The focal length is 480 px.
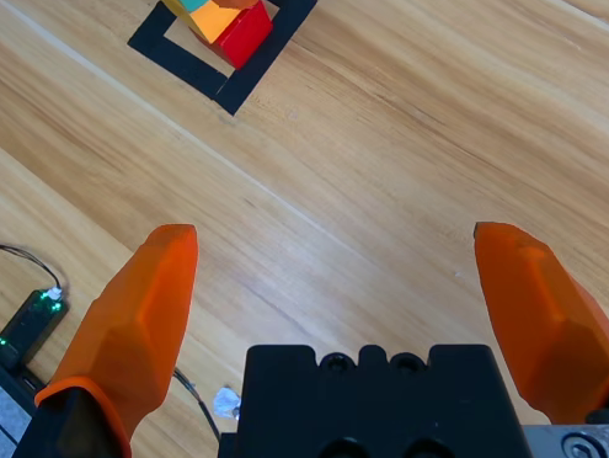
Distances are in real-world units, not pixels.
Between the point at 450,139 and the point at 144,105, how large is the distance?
218mm

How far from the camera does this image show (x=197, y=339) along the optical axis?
332 mm

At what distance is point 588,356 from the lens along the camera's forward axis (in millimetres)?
96

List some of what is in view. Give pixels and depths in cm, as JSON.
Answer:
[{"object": "small black electronic module", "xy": [23, 328], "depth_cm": 33.8}]

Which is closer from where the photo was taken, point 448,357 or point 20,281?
point 448,357

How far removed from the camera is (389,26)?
0.328 metres

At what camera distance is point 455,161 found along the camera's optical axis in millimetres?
315

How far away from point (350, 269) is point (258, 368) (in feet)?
0.796

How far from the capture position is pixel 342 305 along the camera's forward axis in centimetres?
31.9

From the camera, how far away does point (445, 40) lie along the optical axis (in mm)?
321

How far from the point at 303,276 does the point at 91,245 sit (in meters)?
0.154

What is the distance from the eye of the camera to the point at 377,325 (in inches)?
12.40

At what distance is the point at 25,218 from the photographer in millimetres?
357

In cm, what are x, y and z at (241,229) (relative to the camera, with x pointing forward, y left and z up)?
(33.3, 4.3, 0.0)

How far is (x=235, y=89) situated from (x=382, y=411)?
0.303 m

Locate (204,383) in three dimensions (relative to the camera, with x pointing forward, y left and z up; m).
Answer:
(0.329, 0.067, -0.104)

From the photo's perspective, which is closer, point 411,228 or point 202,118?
point 411,228

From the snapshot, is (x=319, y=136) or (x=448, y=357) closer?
(x=448, y=357)
